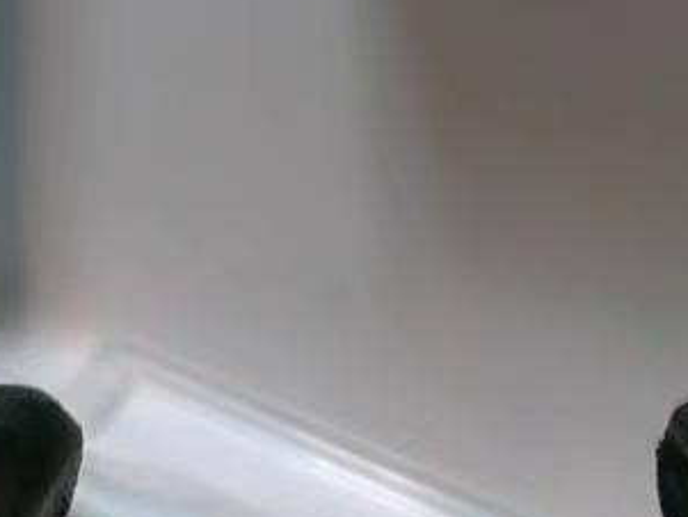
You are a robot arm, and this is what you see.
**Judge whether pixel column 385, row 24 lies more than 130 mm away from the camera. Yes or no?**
yes

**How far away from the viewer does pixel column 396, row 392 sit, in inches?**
approximately 10.0 in

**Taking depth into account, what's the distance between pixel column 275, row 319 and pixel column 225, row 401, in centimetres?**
approximately 3.4 cm

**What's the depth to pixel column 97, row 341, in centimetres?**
approximately 30.7 cm

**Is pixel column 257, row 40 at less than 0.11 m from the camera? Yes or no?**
no

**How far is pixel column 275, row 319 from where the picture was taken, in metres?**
approximately 0.271 m

